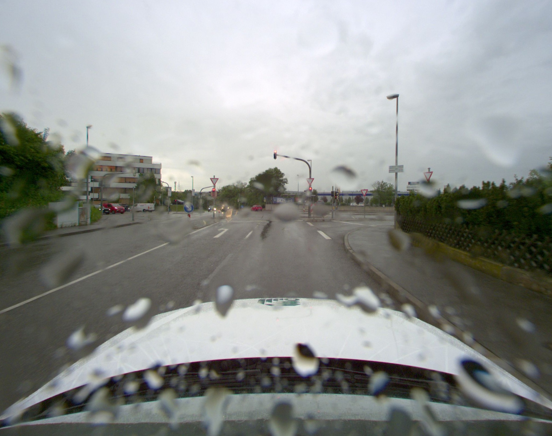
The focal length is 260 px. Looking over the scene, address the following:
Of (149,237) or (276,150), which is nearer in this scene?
(149,237)

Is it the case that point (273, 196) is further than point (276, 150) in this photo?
Yes

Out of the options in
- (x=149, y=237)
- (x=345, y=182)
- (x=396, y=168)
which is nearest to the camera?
(x=149, y=237)

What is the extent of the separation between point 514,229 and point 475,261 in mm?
953

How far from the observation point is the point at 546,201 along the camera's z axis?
4.09m

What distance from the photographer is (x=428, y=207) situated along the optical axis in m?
8.04

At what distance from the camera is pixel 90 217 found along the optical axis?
20325 millimetres

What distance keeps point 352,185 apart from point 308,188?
22.4 feet

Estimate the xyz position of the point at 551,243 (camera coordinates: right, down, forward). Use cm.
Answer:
(434, 38, 409)

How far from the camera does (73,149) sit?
2704 centimetres

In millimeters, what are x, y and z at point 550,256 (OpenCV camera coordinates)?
(4403, 596, 4187)

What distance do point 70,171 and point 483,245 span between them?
32.9m

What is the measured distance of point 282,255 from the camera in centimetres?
746

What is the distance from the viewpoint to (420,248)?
25.4 ft

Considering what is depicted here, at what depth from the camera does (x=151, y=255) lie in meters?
7.61

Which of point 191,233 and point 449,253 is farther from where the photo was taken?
point 191,233

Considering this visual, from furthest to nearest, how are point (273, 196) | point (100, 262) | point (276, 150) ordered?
point (273, 196) > point (276, 150) > point (100, 262)

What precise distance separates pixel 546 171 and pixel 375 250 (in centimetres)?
762

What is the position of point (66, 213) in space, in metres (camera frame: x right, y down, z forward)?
(-13.25, -0.31, 16.19)

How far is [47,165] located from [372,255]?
21726 millimetres

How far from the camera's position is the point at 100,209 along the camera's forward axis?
116ft

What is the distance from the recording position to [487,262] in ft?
16.1

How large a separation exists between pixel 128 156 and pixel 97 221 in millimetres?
64749
